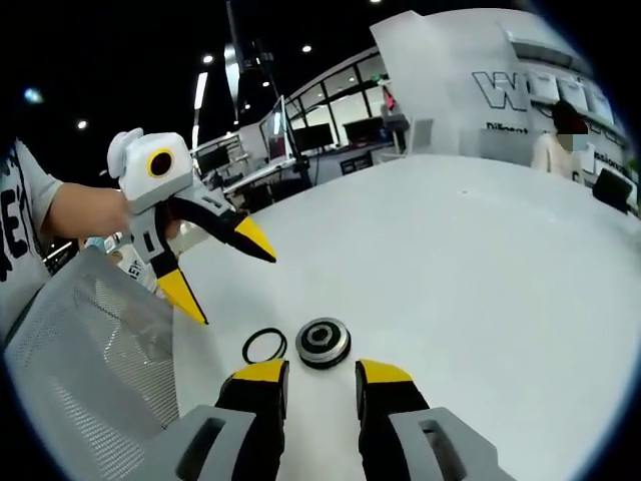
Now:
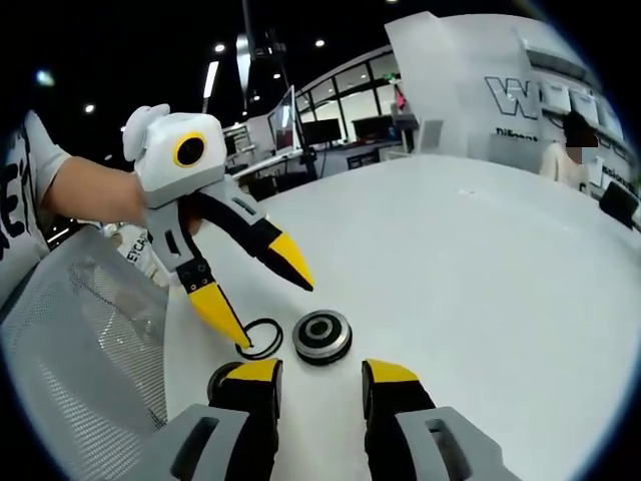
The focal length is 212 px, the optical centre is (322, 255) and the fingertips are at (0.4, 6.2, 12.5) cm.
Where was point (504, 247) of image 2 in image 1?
[496, 244]
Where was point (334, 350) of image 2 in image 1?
[334, 354]
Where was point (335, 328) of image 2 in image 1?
[334, 334]
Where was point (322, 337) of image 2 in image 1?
[322, 343]
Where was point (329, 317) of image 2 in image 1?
[328, 324]
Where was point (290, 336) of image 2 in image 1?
[294, 343]
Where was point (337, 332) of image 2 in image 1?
[336, 337]
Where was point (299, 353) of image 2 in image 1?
[303, 358]
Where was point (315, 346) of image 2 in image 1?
[317, 351]
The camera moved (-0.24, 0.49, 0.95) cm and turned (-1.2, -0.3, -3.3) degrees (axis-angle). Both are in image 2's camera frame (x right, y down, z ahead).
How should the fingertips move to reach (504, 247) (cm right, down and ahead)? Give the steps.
Same point in image 1: (496, 244)
Lens distortion: too large to triangulate
Depth ~ 19.3 cm
Right of the camera ~ 22.7 cm
Down from the camera ~ -1.1 cm
From the fingertips = (right, down, depth) - fingertips = (22.7, -1.1, 19.3) - (0.4, 6.2, 12.5) = (22.3, -7.3, 6.8) cm
Between the fingers? no
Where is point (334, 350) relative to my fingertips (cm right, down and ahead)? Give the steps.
Same point in image 1: (334, 354)
Lens distortion: small
With the camera's turn undone = (334, 354) rotated by (1.2, 0.3, 3.3) degrees = (329, 349)
Shift in x = 329 - 334 = -5 px, too small to triangulate
Depth ~ 12.8 cm
Right of the camera ~ 0.8 cm
Down from the camera ~ 6.1 cm
From the fingertips = (right, down, depth) - fingertips = (0.8, 6.1, 12.8) - (0.4, 6.2, 12.5) = (0.4, -0.1, 0.3) cm
Between the fingers? yes
